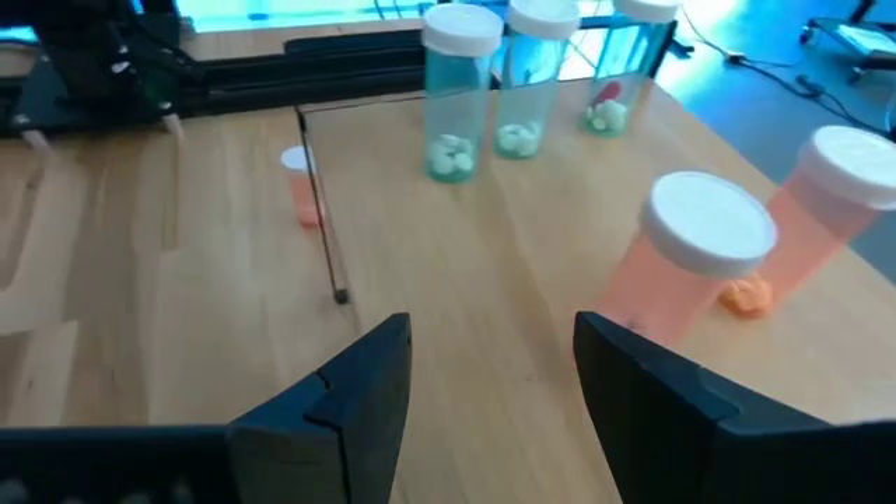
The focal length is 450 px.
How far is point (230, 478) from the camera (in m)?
0.036
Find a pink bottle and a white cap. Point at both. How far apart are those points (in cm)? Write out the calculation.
Pink bottle: at (837, 189), depth: about 11.3 cm
White cap: at (707, 224), depth: about 9.6 cm
Offset in the image plane: about 4.4 cm
Depth offset = 11.3 - 9.6 = 1.7 cm
Straight-line distance = sqrt(offset in the image plane^2 + depth offset^2) = sqrt(4.4^2 + 1.7^2) = 4.7 cm
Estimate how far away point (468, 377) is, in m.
0.133
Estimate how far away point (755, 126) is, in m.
2.188
